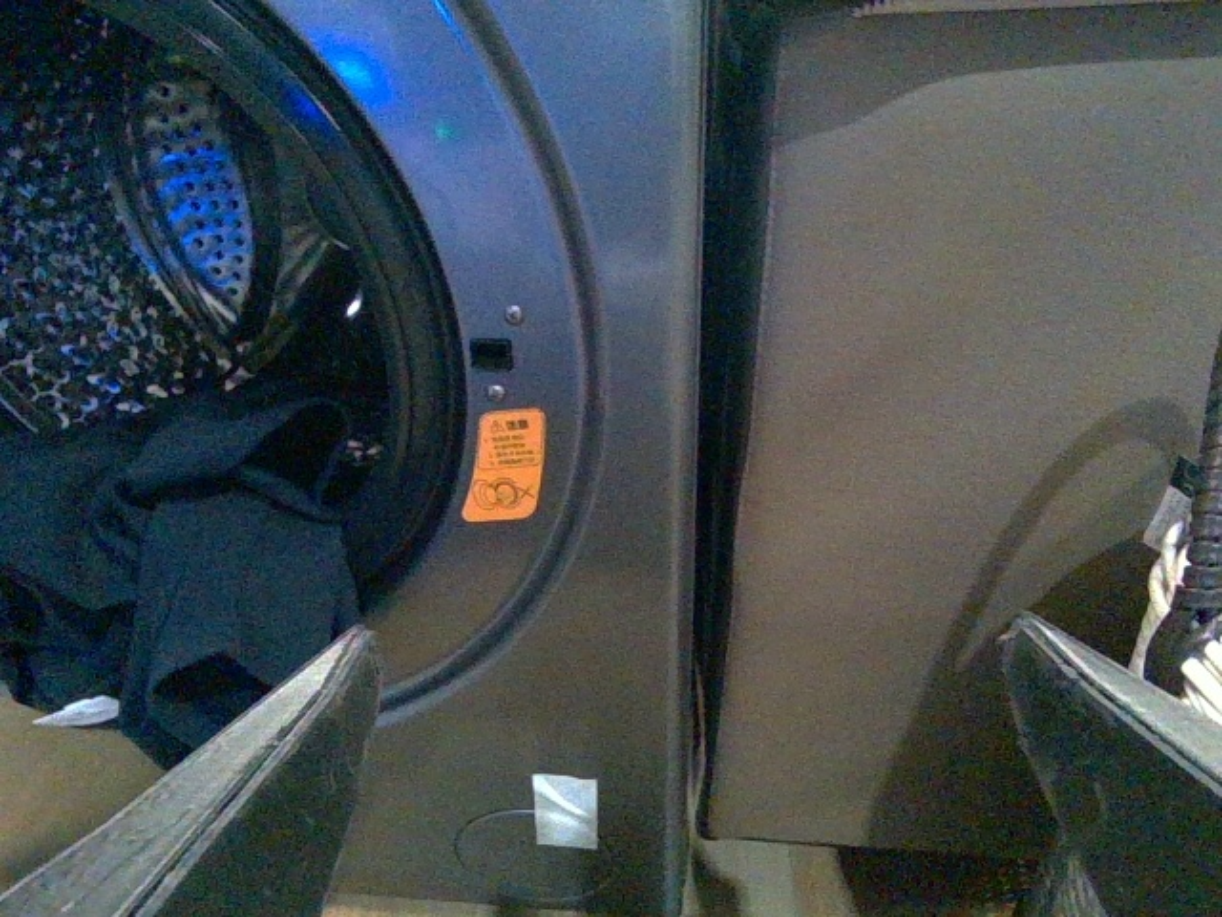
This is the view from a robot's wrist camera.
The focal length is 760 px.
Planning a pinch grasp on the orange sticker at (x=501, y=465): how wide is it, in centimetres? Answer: 3.3 centimetres
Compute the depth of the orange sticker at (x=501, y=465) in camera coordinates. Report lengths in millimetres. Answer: 356 millimetres
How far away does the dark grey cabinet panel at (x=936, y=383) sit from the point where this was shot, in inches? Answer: 13.2 inches
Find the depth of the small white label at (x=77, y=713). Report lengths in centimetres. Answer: 42.2 centimetres
